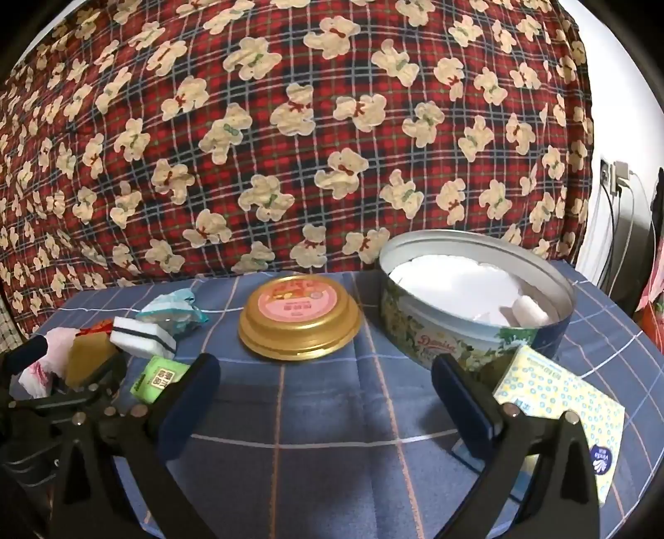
Does the point at (426, 307) appear deeper in the image than the point at (142, 420)? -> yes
Camera-to-point at (384, 371) range (cm)? Tell me briefly. -> Looks like 21.8 cm.
Estimate the distance from the camera to the point at (338, 390). Use cm. Tell me briefly. -> Close to 20.3 cm.
What's the difference between how far the point at (299, 251) is and how far the point at (175, 128) is from the camera (cm)? Tell me briefly. -> Approximately 13.4 cm.
How far is the point at (142, 420) located from the point at (175, 128) (cm)? Tell me briefly. -> Just about 35.9 cm.
